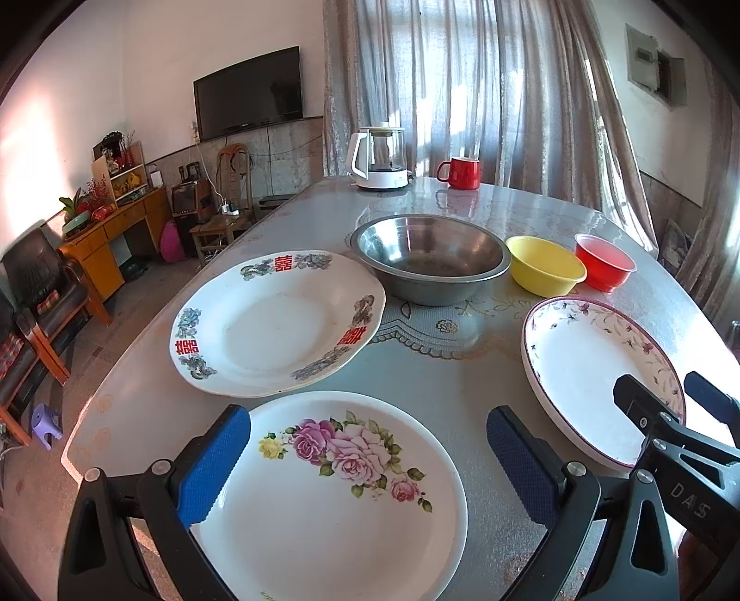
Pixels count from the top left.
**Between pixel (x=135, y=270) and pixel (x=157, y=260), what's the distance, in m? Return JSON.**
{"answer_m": 0.269}

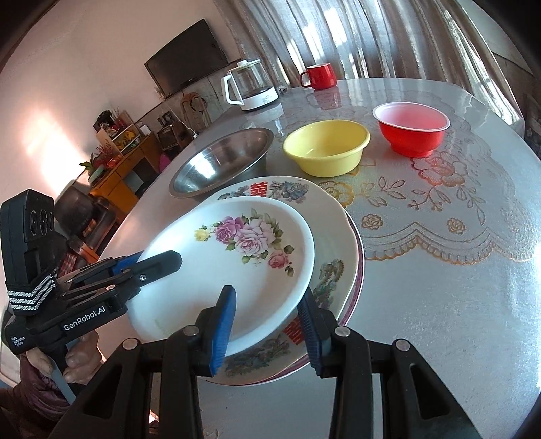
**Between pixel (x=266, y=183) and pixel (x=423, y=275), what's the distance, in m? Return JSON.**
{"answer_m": 0.172}

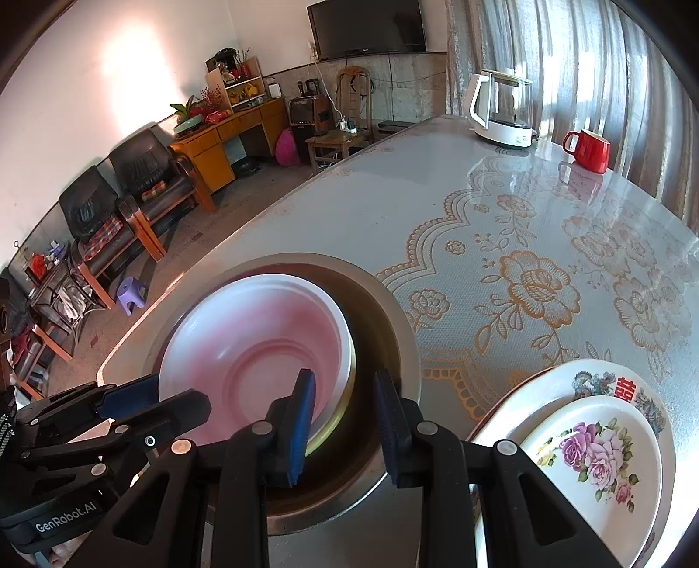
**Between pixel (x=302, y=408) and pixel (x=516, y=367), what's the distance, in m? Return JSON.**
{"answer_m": 0.153}

